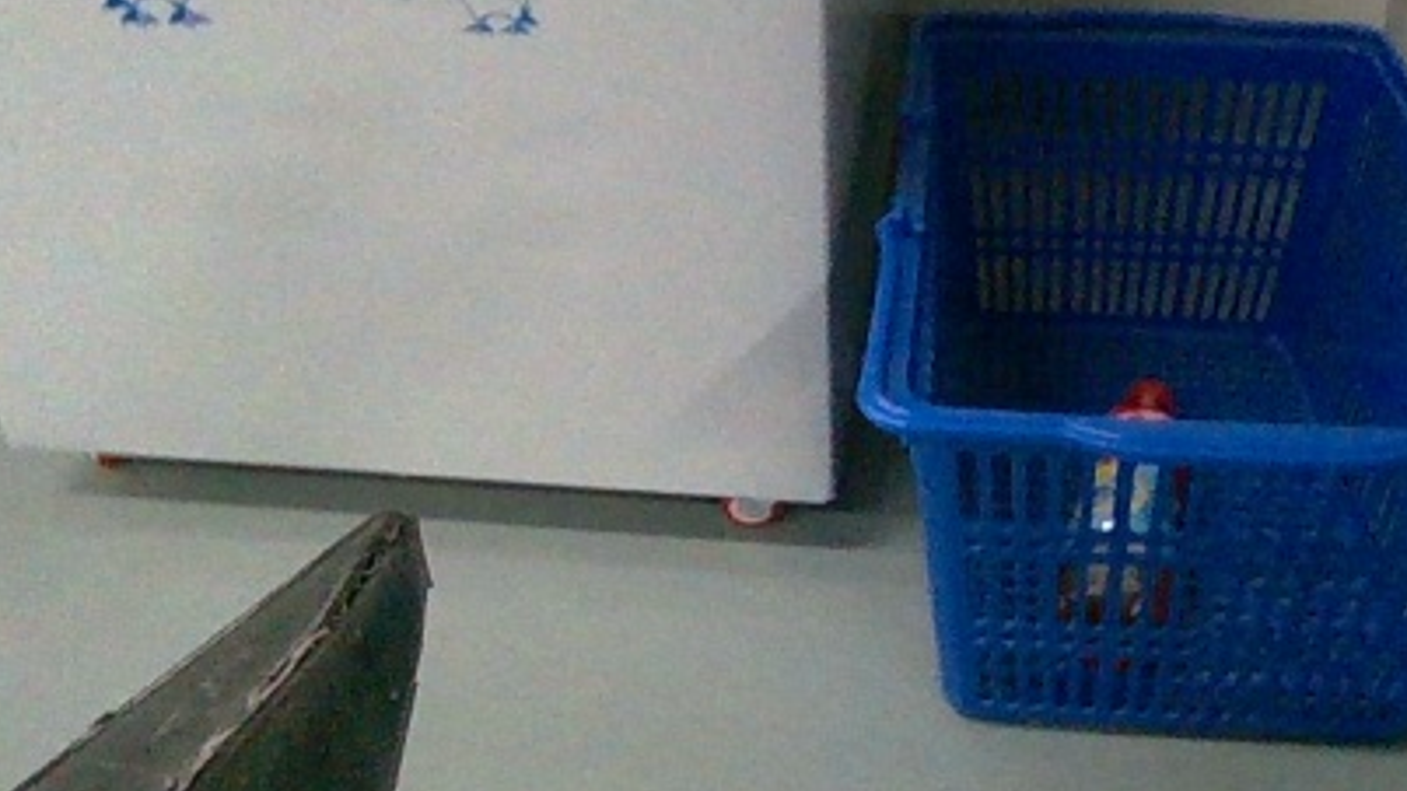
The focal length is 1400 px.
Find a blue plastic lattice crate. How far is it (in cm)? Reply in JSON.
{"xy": [1324, 607], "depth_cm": 70.2}
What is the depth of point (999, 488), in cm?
68.1
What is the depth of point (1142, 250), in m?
1.01
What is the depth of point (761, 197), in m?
0.73
